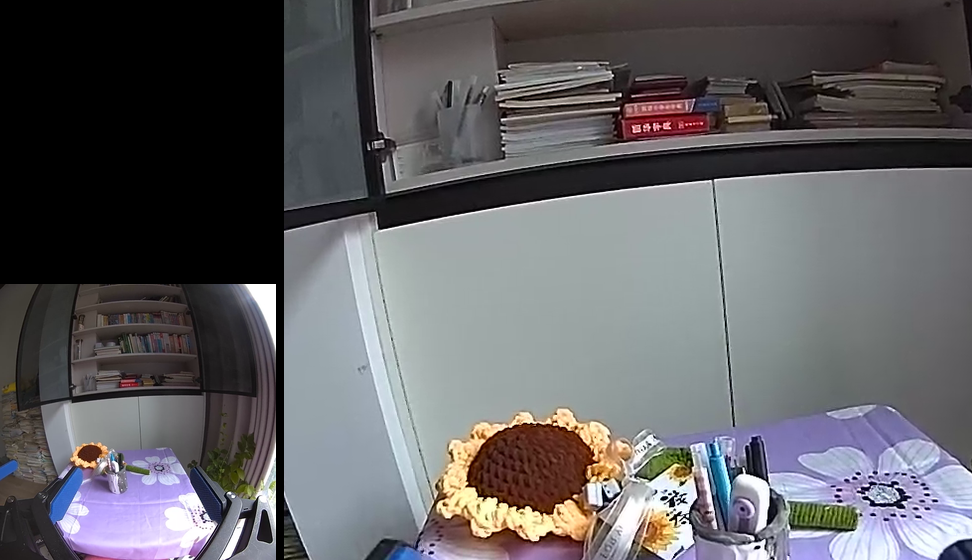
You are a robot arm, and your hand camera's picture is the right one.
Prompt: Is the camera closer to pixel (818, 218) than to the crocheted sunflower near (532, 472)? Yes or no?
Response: no

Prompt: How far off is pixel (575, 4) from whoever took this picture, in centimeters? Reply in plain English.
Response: Seen from the camera, pixel (575, 4) lies at a depth of 96.0 centimeters.

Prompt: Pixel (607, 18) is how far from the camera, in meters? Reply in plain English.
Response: The estimated depth of pixel (607, 18) from the camera is 1.078 meters.

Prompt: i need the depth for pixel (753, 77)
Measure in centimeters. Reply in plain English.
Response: The camera sees pixel (753, 77) at a depth of 122.4 centimeters.

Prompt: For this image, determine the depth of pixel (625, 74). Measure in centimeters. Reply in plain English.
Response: From where the picture was taken, pixel (625, 74) is about 103.1 centimeters away.

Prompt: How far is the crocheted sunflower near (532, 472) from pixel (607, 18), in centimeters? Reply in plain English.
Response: The crocheted sunflower near (532, 472) and pixel (607, 18) sit about 84.6 centimeters from each other.

